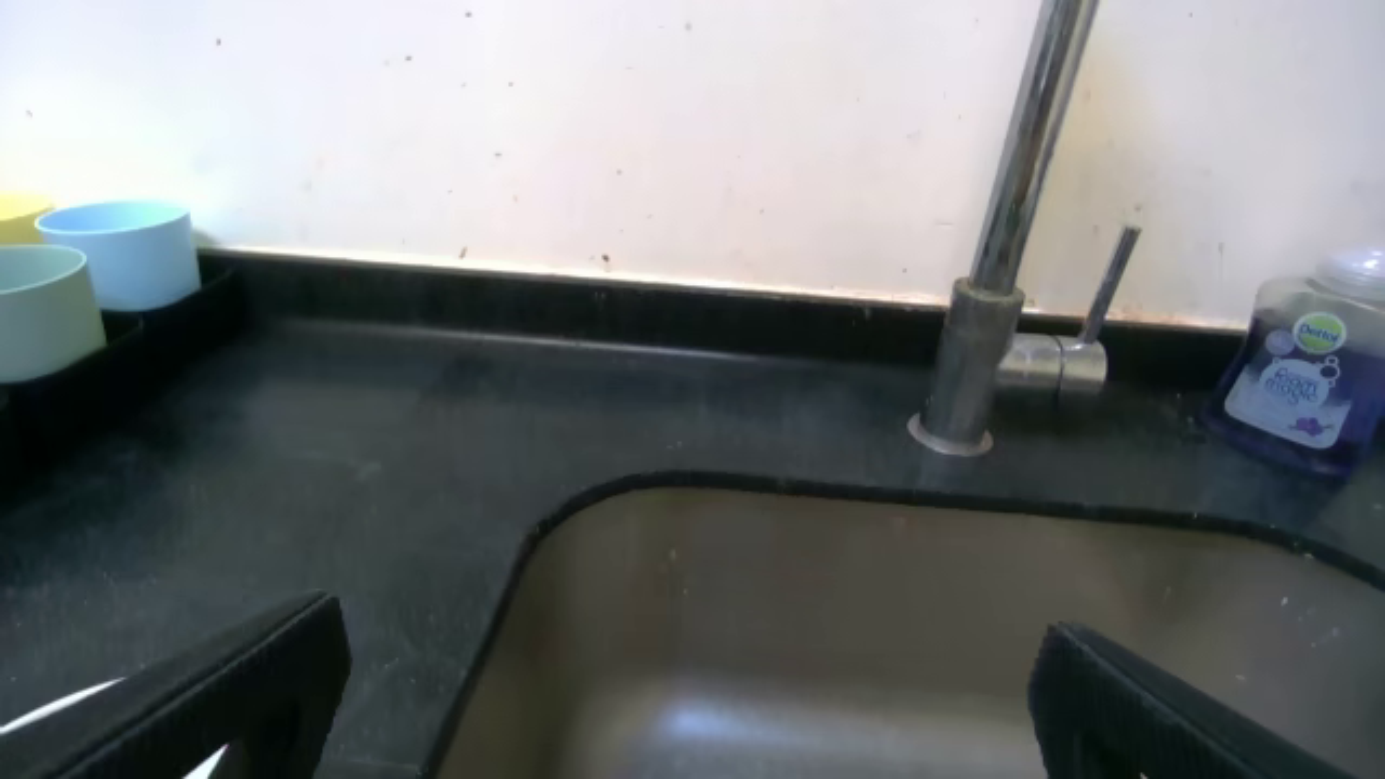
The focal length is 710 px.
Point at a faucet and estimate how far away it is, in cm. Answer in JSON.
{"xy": [992, 358], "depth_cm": 38.2}
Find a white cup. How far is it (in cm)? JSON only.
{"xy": [50, 314], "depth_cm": 35.8}
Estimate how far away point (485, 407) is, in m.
0.435
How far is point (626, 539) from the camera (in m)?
0.341
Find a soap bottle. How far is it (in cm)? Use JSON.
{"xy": [1295, 407], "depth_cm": 40.3}
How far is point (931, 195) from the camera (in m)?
0.454
